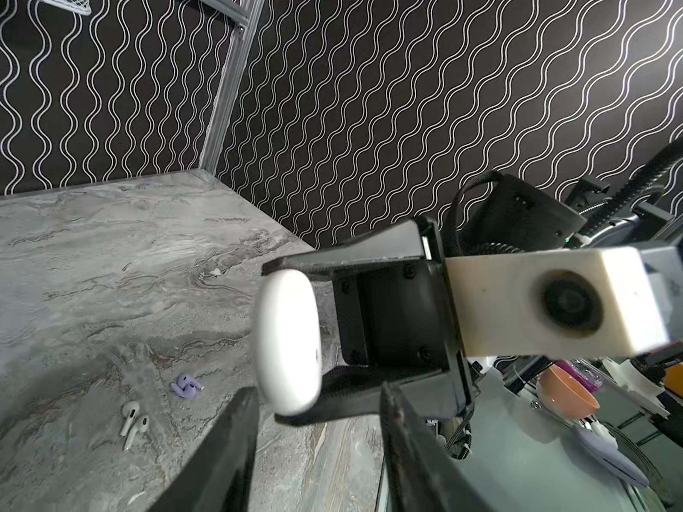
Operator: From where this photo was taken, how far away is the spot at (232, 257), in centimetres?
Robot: 60.2
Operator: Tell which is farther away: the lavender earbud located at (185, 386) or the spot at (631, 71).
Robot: spot at (631, 71)
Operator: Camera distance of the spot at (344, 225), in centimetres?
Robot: 79.9
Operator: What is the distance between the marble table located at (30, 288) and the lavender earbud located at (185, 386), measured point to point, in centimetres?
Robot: 24.1
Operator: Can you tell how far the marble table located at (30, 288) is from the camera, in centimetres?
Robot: 35.1
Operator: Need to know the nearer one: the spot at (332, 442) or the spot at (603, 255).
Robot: spot at (603, 255)
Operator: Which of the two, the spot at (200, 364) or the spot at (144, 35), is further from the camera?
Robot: spot at (144, 35)
